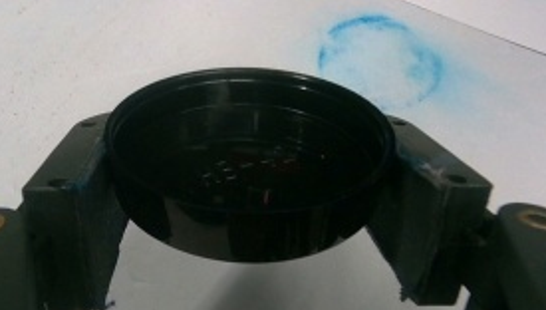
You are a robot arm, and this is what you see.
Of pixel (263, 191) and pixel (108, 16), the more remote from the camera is pixel (108, 16).
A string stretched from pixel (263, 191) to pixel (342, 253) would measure 4.8 cm.
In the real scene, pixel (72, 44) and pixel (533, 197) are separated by 18.5 cm, point to point.
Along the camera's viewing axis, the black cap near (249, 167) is 10.2 cm out.
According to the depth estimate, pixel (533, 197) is 14.3 cm from the camera.
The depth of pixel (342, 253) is 13.3 cm.
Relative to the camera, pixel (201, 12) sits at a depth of 19.2 cm.
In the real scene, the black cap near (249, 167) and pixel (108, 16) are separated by 13.3 cm, point to point.
